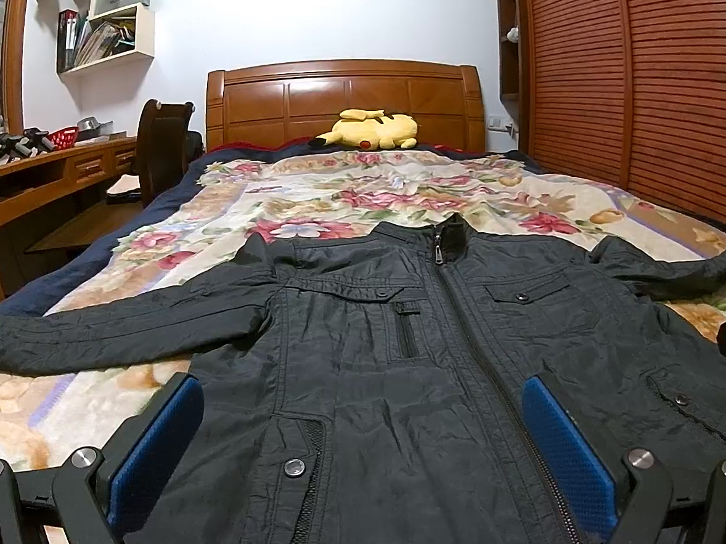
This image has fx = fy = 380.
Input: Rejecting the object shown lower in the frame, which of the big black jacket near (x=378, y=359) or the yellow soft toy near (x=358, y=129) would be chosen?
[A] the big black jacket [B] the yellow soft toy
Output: [B]
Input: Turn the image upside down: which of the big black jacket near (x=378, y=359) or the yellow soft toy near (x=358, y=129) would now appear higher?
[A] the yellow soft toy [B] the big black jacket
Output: [B]
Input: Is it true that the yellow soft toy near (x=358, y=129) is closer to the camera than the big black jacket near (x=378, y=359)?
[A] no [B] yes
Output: [A]
